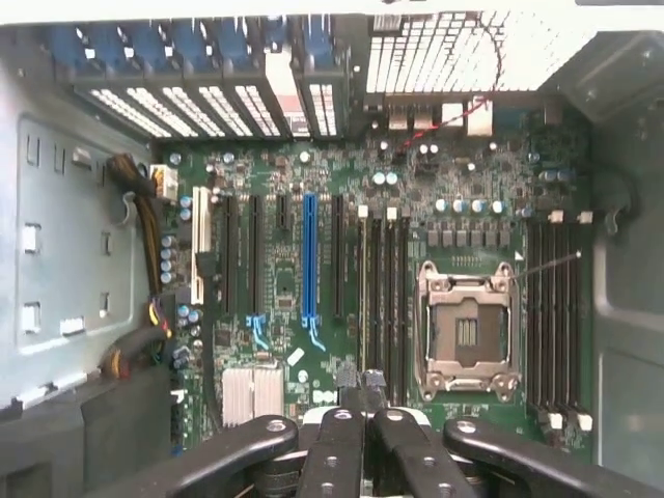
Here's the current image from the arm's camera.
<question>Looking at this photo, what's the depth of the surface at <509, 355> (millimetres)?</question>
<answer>298 mm</answer>
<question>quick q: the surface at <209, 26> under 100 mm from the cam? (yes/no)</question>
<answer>no</answer>
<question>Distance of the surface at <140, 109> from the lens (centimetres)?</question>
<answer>24.8 cm</answer>
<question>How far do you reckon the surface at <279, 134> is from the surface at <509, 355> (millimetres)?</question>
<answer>234 mm</answer>
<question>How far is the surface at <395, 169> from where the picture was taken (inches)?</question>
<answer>12.1 in</answer>
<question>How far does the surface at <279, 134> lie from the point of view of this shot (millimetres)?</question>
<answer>298 mm</answer>
